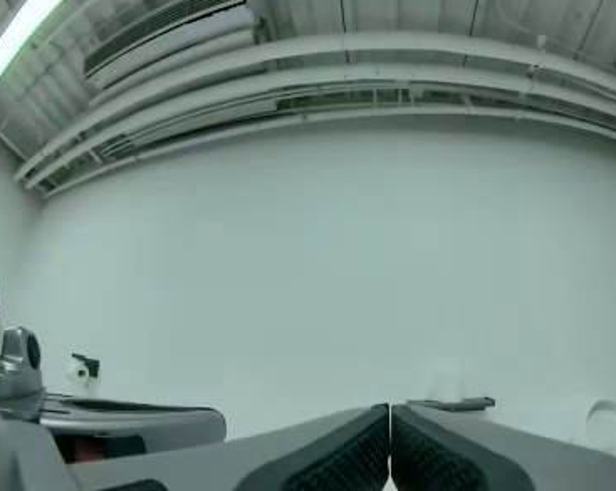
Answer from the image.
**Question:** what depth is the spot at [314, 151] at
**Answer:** I'd estimate 146.7 cm.

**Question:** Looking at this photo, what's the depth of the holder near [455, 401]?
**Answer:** 65.0 cm from the camera.

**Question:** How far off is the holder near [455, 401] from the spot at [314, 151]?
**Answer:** approx 142.3 cm

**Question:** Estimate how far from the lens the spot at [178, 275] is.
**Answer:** Estimated at 132.4 cm.

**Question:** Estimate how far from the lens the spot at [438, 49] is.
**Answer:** It's roughly 97.7 cm from the lens.

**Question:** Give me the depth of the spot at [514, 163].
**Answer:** Looks like 108.3 cm.

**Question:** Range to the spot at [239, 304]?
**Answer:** The camera is 113.2 cm from the spot at [239, 304].

